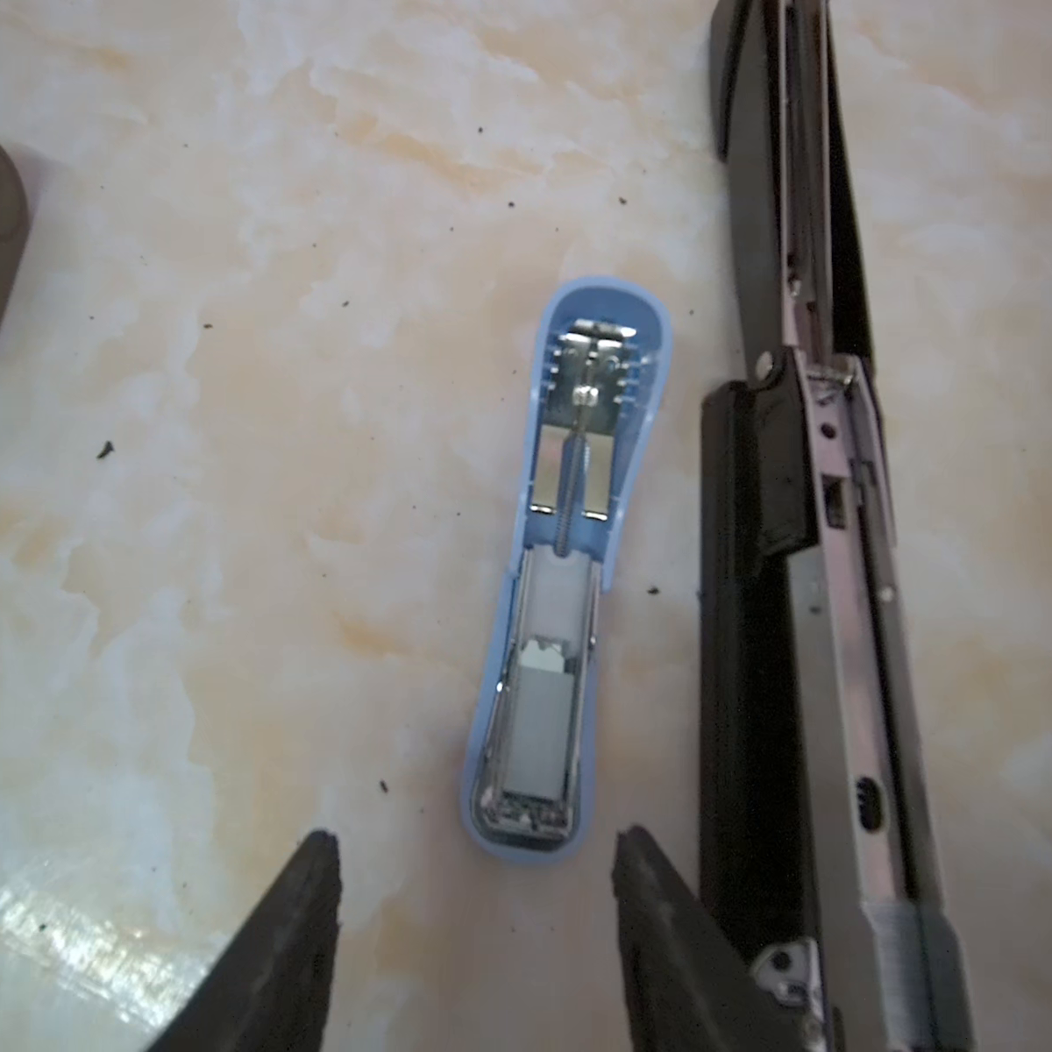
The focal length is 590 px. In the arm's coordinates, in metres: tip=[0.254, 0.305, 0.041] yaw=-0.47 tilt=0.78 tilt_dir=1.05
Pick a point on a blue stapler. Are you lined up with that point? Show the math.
Blue stapler: pixel (568, 593)
Where the gripper would land, going straight down: (461, 830)
Offset right in the image: about 0.023 m
Offset up in the image: about 0.045 m
Image right, in the arm's axes = (cos(yaw), sin(yaw)) = (cos(-0.47), sin(-0.47)) = (0.892, -0.453)
Image up, in the arm's axes = (-sin(yaw), cos(yaw)) = (0.453, 0.892)
Move = offset right * image right + offset up * image up = 0.023 * (0.892, -0.453) + 0.045 * (0.453, 0.892) = (0.041, 0.030) m
New position = tip + move = (0.254, 0.305) + (0.041, 0.030) = (0.295, 0.335) m
Length of the move = sqrt(0.041^2 + 0.030^2) = 0.051 m
Lined up (within 0.02 m)? 0.051 >= 0.02, so no
